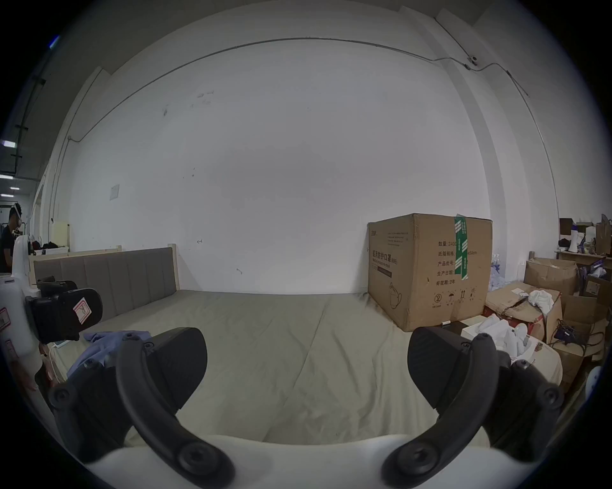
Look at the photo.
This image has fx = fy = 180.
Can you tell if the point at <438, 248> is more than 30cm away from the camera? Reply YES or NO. YES
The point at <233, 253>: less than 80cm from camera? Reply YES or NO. NO
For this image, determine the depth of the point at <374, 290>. 108.5cm
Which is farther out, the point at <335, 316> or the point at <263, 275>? The point at <263, 275>
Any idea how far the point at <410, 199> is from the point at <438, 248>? 73.4cm
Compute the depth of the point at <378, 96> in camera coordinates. 116.4cm
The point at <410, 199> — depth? 120.2cm
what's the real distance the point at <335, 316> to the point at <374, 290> 38.3cm
